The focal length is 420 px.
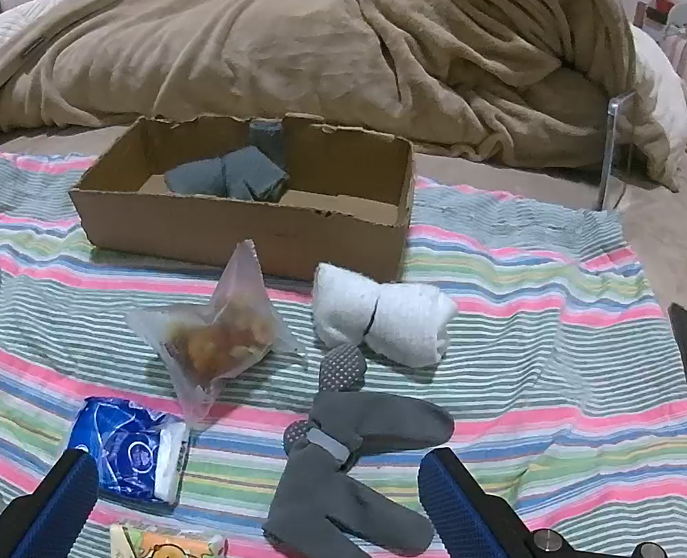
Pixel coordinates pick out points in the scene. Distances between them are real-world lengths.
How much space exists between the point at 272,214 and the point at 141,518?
204 millimetres

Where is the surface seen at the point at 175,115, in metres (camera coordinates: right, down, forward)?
(-0.227, -0.242, 0.540)

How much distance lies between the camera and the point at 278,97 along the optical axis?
0.516m

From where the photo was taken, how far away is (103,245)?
316 mm

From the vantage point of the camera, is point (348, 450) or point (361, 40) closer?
point (348, 450)

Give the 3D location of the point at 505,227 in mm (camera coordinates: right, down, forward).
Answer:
(163, -54, 398)

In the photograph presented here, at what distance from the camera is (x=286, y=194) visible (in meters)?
0.370

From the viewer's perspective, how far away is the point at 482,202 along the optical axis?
40.4 cm

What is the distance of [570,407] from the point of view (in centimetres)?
25.0

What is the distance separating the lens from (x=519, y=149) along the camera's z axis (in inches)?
21.09

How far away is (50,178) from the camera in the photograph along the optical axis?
1.305 ft

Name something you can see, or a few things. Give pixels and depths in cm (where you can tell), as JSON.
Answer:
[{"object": "striped cloth", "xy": [538, 363], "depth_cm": 26.1}, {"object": "cardboard box", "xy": [244, 233]}, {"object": "clear snack bag", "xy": [216, 335]}, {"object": "blue tissue pack", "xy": [131, 448], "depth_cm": 20.5}, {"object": "brown blanket", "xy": [333, 34], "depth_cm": 48.3}]

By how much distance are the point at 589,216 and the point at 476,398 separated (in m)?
0.283

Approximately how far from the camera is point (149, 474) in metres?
0.199

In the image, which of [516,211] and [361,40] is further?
[361,40]

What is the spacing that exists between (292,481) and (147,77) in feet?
1.792

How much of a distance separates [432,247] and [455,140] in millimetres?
266

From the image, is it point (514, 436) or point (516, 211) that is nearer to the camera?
point (514, 436)
